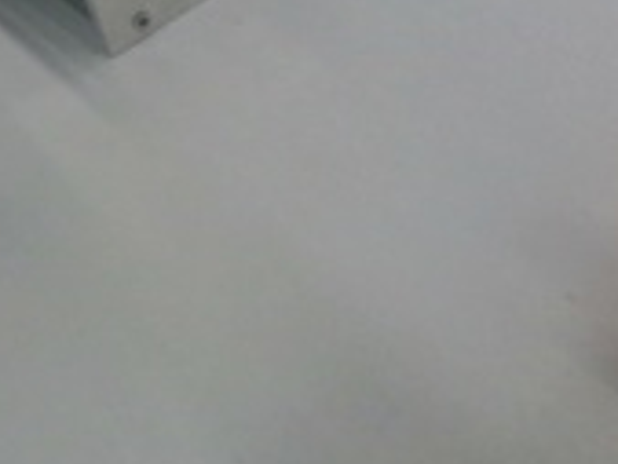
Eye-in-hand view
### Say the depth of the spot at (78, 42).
29.6 centimeters.

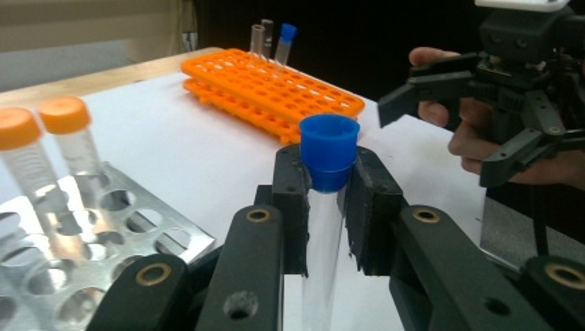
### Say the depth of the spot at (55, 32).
128.2 centimeters.

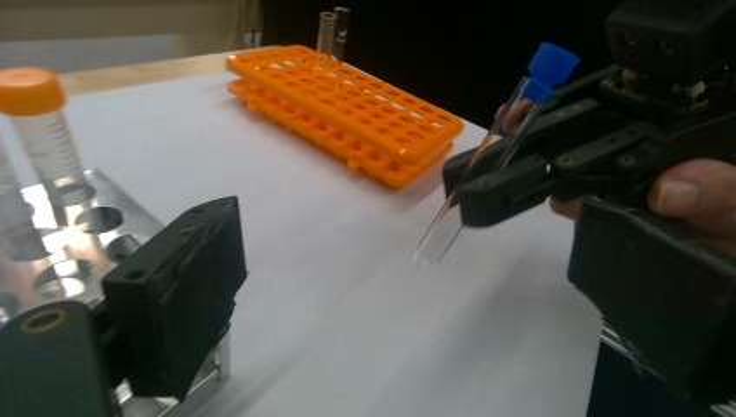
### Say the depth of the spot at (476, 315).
26.5 centimeters.

